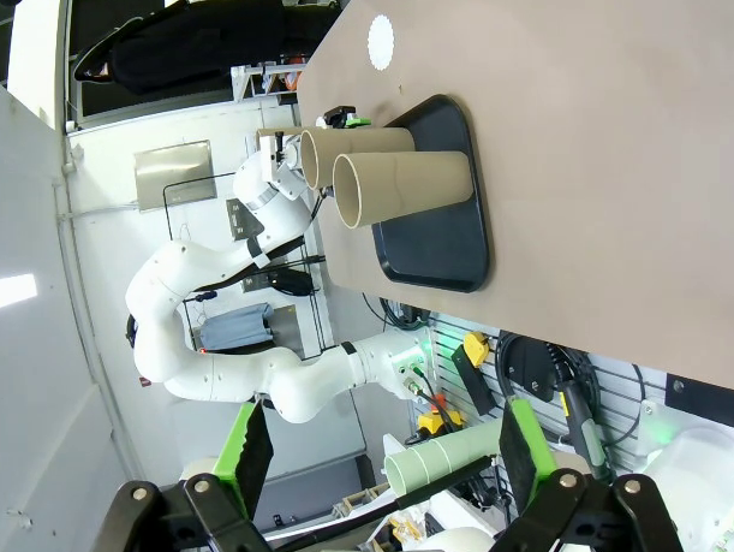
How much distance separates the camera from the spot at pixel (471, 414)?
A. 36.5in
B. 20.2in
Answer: A
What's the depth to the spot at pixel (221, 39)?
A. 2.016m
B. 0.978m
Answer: A
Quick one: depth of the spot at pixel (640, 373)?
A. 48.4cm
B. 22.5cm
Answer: A
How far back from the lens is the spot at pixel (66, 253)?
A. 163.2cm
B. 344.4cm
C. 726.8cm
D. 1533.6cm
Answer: B
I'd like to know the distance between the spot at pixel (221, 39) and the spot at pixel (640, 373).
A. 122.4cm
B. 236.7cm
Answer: B
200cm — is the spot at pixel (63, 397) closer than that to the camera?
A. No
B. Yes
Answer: A
